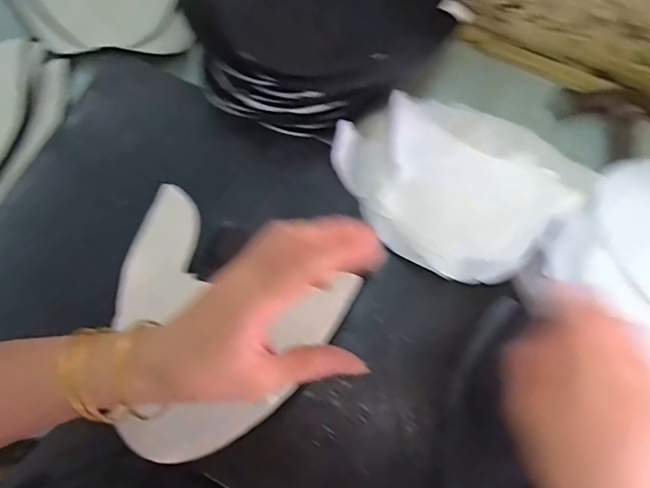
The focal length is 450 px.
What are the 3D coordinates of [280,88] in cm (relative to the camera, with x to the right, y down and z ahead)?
(-3.7, -13.1, 37.7)

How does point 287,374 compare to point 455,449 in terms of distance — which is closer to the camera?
point 287,374

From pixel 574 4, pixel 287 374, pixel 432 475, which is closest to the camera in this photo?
pixel 287 374

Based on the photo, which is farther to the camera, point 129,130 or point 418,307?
point 129,130

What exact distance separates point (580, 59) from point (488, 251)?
0.26 metres

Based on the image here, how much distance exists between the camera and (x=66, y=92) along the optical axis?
0.47m

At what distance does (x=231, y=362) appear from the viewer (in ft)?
0.75

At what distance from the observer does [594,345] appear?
0.23m

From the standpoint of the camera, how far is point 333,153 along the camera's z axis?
1.359ft

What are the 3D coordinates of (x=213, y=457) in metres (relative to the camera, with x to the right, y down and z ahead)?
(-0.087, 0.167, 0.350)

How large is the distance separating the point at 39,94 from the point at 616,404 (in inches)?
22.43

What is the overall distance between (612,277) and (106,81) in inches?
19.90

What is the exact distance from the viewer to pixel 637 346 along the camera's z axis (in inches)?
8.57

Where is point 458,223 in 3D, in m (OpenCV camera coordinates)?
(0.114, -0.017, 0.381)

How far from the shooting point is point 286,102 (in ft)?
1.28

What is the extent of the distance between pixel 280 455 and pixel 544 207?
0.30m

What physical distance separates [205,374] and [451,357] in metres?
0.21

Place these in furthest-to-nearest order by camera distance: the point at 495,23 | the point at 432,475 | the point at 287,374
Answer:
1. the point at 495,23
2. the point at 432,475
3. the point at 287,374

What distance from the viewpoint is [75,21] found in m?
0.53

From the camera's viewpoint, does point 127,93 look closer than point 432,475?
No

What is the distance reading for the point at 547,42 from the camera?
0.47 meters

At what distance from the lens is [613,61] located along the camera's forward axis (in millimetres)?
453

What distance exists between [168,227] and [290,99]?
0.16m
